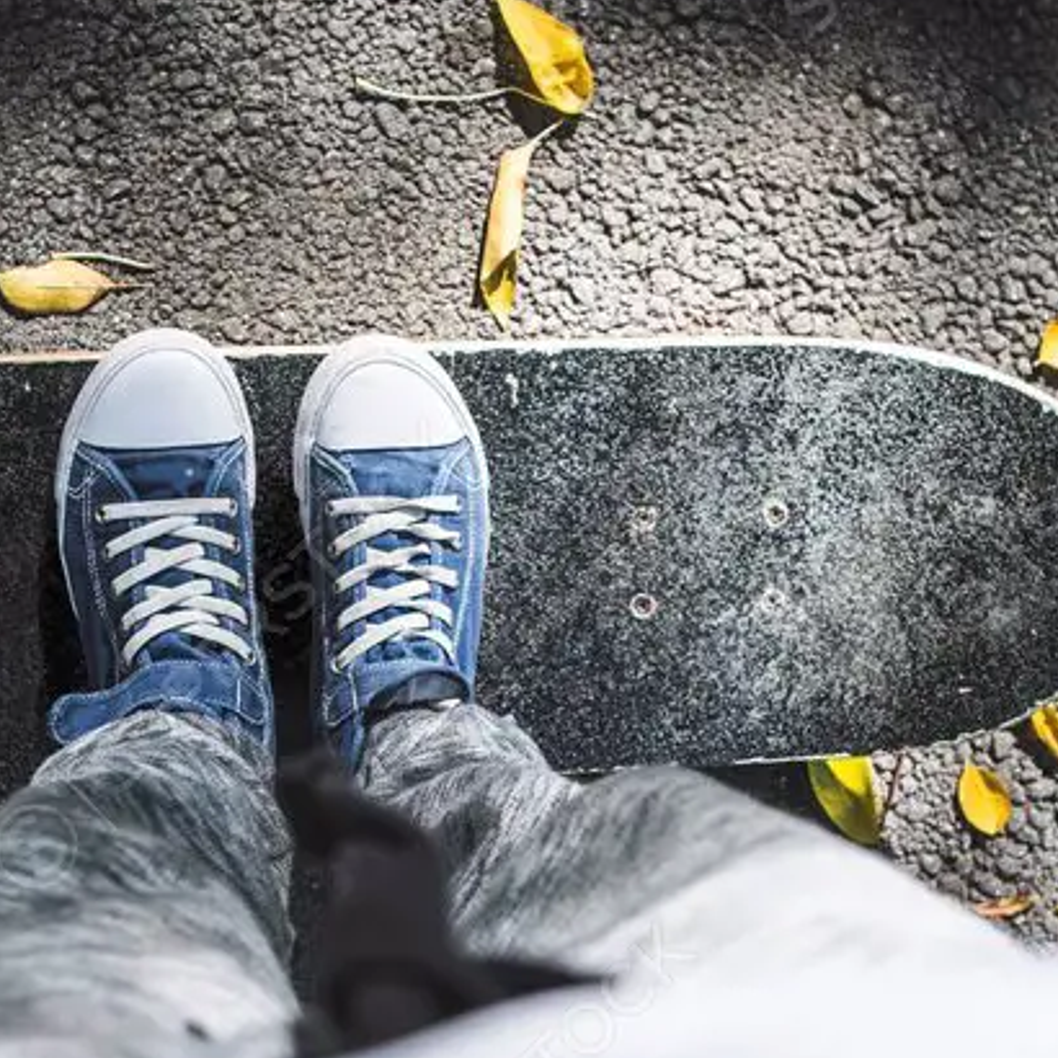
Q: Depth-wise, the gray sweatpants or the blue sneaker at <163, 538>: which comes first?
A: The gray sweatpants is the nearer one.
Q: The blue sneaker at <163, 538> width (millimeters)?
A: 86 mm or so.
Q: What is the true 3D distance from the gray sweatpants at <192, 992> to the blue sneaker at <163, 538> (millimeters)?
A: roughly 300 mm
